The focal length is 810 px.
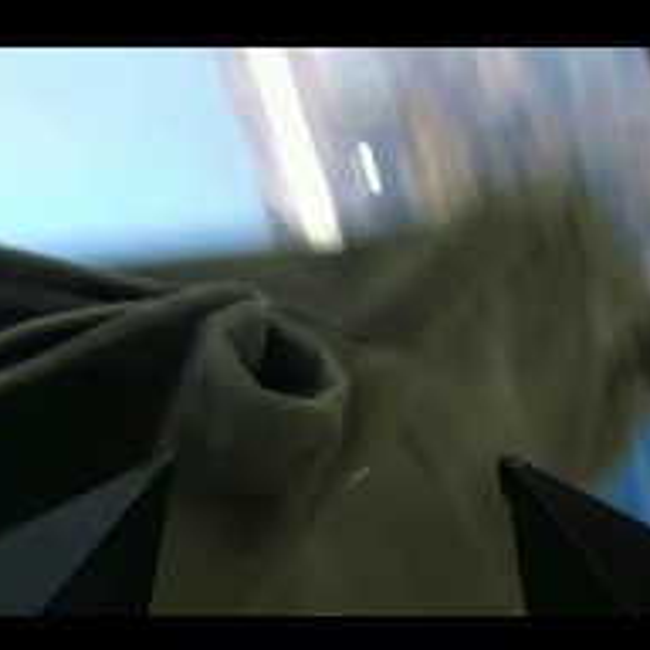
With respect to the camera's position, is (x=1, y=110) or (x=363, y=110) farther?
(x=363, y=110)

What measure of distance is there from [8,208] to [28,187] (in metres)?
0.017

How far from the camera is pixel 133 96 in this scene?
43.1cm

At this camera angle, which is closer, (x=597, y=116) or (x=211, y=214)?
(x=211, y=214)

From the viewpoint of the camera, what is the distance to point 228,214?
434 millimetres

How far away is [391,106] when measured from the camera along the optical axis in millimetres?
555

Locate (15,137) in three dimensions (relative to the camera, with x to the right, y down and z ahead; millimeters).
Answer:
(-144, -88, 379)

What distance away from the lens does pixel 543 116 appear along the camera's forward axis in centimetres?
66.8

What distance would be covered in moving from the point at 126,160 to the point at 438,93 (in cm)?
27.1

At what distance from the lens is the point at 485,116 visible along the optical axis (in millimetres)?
618

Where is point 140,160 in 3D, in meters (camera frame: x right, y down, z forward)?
(-0.094, -0.084, 0.416)

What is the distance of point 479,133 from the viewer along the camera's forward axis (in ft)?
1.986

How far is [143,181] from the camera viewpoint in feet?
1.348

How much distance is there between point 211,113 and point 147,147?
5.3cm

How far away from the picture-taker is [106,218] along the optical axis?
1.273 ft

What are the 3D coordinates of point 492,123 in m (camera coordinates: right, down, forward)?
(0.127, -0.153, 0.621)

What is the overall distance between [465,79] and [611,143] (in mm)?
177

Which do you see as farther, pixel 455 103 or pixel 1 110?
pixel 455 103

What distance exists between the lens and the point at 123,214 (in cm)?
39.5

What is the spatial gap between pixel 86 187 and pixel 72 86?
0.198ft

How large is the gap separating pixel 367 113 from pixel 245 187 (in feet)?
0.429
